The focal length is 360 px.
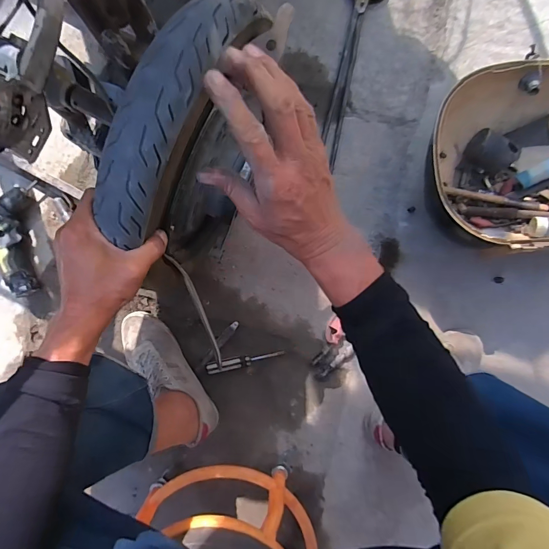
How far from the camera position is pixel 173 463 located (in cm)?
74.1

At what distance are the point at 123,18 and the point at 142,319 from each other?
1.640 ft

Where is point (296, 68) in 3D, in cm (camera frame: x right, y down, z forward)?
(4.7, -44.2, 78.2)

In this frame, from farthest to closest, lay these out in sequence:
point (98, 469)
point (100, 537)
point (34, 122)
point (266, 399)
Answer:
point (266, 399), point (98, 469), point (34, 122), point (100, 537)

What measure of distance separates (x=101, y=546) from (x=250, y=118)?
436 millimetres

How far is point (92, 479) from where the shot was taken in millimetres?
459

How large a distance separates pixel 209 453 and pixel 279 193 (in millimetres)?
632

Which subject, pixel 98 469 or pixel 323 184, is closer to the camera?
pixel 323 184

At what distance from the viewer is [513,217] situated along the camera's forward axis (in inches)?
27.68

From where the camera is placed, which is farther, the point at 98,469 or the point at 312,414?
the point at 312,414

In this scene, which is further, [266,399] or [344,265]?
[266,399]

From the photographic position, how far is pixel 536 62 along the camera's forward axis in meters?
0.62

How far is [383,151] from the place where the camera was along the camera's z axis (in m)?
0.76

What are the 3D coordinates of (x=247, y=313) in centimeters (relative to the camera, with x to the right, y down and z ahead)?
(-5.5, 7.9, 73.7)

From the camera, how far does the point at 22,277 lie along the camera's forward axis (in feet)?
2.34

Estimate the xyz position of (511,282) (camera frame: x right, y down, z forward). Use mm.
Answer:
(479, 16, 738)

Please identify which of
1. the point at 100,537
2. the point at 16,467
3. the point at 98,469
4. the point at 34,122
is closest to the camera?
the point at 16,467

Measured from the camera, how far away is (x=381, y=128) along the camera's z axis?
75.5cm

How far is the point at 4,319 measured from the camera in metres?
0.75

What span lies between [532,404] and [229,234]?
56.1 cm

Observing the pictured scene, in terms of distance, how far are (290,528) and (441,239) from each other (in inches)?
25.75

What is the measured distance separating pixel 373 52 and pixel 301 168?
0.64 metres

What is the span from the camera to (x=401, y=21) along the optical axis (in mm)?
769
